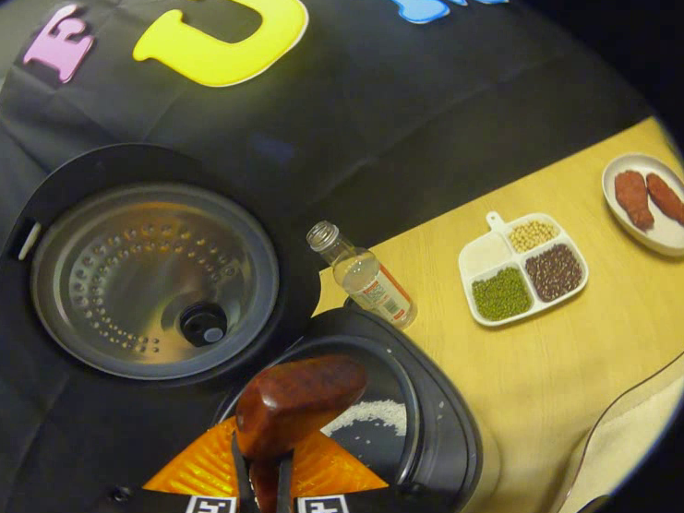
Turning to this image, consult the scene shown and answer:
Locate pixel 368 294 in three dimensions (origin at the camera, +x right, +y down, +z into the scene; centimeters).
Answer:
(3.6, 5.5, 38.2)

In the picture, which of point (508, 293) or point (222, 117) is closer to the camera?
point (508, 293)

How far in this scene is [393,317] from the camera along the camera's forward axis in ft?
1.321

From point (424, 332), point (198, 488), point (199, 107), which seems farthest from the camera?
point (199, 107)

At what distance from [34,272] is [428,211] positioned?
61.5cm

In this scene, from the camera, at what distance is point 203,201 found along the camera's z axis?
184 mm

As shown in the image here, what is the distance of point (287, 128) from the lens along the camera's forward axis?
0.512 m

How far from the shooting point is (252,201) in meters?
0.200

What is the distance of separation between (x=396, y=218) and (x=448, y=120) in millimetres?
258

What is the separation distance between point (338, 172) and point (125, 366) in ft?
1.684

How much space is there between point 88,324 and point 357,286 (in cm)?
30.9

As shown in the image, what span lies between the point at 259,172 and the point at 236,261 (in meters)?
0.409

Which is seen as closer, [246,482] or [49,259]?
[246,482]

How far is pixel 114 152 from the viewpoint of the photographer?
0.126 meters

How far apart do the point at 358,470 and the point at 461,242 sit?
459mm

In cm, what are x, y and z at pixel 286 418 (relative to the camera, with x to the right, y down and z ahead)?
(-1.2, 4.8, 6.6)

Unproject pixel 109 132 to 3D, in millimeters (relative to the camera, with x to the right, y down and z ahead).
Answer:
(-508, -364, 477)

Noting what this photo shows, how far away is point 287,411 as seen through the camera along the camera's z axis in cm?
6.5

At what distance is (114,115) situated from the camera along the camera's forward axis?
0.454 meters

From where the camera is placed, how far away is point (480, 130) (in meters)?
0.447

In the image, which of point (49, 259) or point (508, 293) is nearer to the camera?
point (49, 259)

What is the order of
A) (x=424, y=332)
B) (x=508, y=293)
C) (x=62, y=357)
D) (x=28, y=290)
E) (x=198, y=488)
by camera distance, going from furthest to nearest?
1. (x=424, y=332)
2. (x=508, y=293)
3. (x=62, y=357)
4. (x=28, y=290)
5. (x=198, y=488)

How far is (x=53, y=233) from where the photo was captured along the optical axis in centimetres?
12.4
